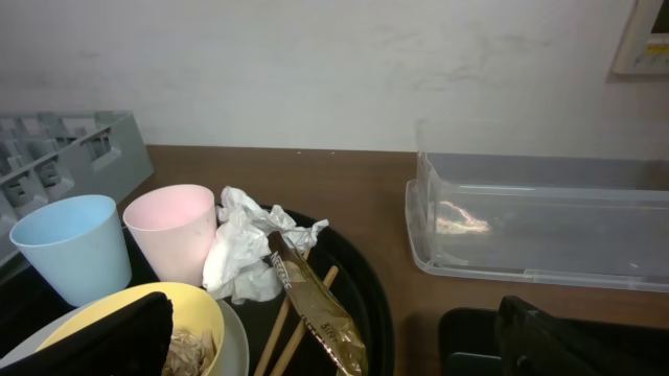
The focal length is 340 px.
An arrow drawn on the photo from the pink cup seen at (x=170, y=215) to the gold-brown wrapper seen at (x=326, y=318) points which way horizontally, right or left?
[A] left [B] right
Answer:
[B] right
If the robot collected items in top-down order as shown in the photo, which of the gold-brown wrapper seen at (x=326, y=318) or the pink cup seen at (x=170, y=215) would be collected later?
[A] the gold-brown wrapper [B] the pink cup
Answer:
[A] the gold-brown wrapper
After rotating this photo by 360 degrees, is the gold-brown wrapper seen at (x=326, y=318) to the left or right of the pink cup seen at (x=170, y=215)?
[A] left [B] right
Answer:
[B] right
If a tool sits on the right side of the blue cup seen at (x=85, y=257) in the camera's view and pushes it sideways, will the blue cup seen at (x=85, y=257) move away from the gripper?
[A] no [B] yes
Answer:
[B] yes
